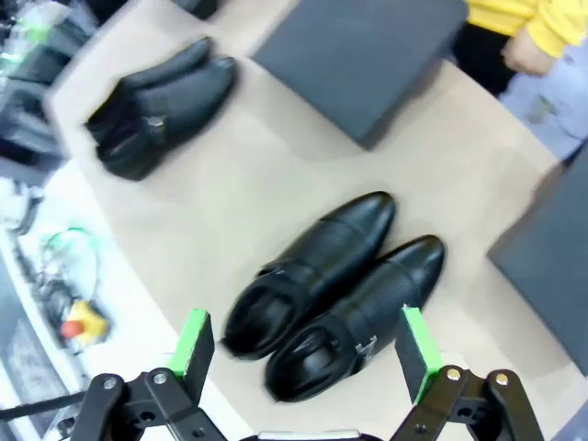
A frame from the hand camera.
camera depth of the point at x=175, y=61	48.3 cm.
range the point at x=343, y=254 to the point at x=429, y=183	15.8 cm.
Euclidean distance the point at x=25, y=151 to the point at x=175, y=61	223.8 cm.
